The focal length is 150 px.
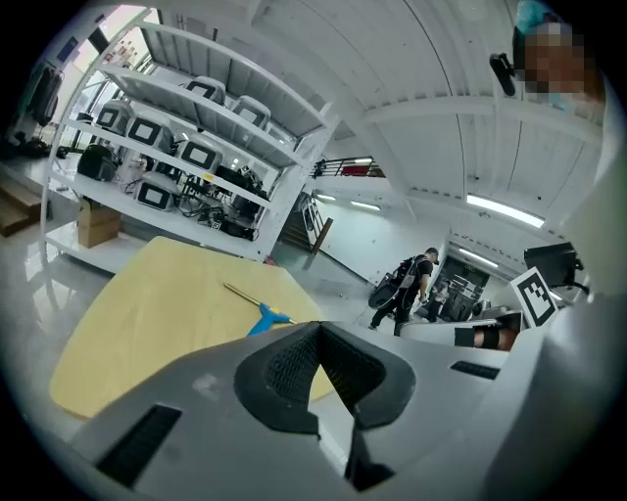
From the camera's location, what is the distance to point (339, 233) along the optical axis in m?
5.402

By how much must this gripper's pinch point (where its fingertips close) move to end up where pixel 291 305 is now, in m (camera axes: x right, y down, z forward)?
(-0.089, 0.135, 0.366)

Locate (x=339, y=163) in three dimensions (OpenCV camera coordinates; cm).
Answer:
(94.7, -341.9, 532.8)

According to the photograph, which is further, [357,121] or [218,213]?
[357,121]

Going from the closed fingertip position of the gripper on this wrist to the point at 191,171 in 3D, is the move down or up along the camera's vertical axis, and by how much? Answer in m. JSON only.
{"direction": "up", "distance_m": 0.532}

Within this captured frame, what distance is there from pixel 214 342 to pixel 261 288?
0.276 m

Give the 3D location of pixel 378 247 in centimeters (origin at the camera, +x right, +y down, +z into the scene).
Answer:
(191.0, -8.7, 426.7)

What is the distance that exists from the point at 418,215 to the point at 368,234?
1624 millimetres

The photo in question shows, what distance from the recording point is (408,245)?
370.8 centimetres

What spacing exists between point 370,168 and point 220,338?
5.329 m

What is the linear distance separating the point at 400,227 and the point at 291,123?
395.3 cm

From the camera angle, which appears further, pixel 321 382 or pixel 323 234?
pixel 323 234

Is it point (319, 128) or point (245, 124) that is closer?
point (245, 124)

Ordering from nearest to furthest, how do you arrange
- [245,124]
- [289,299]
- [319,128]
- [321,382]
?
1. [321,382]
2. [289,299]
3. [245,124]
4. [319,128]

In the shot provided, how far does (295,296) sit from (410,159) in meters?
2.978

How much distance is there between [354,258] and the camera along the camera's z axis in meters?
4.689

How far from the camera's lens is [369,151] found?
2.200m

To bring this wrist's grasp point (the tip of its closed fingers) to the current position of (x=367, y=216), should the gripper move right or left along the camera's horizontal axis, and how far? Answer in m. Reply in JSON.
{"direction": "right", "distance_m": 1.786}

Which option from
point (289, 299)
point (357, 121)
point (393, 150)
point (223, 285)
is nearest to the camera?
point (223, 285)

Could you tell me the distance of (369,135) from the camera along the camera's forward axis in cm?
188.8

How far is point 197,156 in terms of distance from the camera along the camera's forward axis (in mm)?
789

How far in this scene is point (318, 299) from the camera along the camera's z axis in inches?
94.88

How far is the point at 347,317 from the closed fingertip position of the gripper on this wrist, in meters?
2.481

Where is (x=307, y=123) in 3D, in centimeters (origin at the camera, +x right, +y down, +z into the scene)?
(-7.9, -119.0, 113.9)

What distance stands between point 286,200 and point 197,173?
26.23 inches

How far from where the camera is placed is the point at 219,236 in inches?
42.45

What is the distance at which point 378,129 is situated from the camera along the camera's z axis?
189.7 cm
